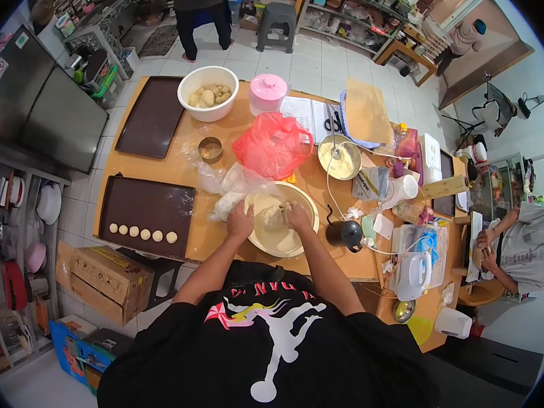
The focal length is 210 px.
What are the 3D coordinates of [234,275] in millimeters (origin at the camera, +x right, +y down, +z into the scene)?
(-90, 173, 483)

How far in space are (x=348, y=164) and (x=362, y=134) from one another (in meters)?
0.149

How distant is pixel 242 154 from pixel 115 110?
1.547 meters

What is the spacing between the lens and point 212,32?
1.508 meters

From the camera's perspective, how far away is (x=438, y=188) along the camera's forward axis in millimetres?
638

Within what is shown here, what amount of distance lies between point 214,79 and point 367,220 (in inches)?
32.49

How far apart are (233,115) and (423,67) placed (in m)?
2.818

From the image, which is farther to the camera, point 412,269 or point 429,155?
point 429,155

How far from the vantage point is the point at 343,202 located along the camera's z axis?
74.3cm

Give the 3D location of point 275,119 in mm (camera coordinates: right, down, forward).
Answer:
(12, -281, 655)

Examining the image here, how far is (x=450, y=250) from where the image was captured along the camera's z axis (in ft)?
2.739

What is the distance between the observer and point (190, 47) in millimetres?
1394

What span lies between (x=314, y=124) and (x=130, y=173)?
2.376 ft

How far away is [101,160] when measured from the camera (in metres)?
1.247

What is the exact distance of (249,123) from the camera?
0.732 meters

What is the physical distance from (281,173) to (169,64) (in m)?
1.794

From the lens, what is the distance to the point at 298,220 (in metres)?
0.570

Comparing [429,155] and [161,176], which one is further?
[429,155]

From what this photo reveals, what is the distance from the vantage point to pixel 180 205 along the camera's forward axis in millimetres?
655

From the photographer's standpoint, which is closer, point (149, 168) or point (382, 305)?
point (149, 168)

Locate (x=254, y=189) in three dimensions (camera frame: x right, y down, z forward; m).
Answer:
(-0.050, -0.042, 0.603)
